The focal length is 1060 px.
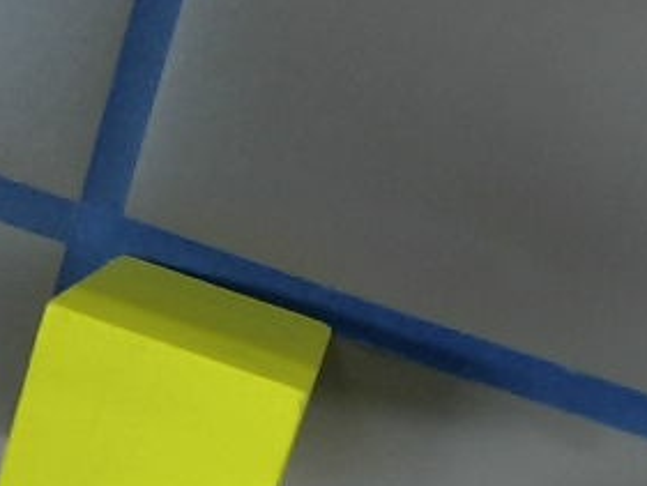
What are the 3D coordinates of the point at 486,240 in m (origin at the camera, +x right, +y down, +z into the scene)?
(0.036, 0.000, 0.232)

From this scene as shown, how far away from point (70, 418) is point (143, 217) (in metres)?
0.06

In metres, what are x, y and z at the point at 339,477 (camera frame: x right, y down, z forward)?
(0.004, 0.054, 0.244)

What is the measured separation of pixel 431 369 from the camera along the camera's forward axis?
0.24 m

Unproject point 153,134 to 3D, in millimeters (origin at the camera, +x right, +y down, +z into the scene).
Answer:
(-37, -23, 235)

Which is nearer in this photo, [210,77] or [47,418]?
[47,418]

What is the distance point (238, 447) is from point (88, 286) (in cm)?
4.4

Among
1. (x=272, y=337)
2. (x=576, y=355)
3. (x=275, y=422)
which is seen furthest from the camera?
(x=576, y=355)

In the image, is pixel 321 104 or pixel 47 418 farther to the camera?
pixel 321 104

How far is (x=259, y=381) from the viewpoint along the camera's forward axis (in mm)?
188

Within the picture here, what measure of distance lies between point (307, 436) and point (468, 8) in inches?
3.99

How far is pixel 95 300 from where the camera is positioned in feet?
0.65

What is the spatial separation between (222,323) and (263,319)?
0.049 feet

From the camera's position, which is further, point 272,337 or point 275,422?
point 272,337

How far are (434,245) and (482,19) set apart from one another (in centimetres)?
4.9

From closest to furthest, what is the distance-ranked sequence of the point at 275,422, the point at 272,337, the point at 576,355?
the point at 275,422, the point at 272,337, the point at 576,355

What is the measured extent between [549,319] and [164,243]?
0.09 m

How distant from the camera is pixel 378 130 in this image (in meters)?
0.23

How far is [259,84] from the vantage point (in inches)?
9.10

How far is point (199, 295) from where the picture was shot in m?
0.23

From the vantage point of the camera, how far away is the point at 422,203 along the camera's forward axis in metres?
0.23

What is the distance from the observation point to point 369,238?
0.23 metres

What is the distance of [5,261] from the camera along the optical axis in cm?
24.3
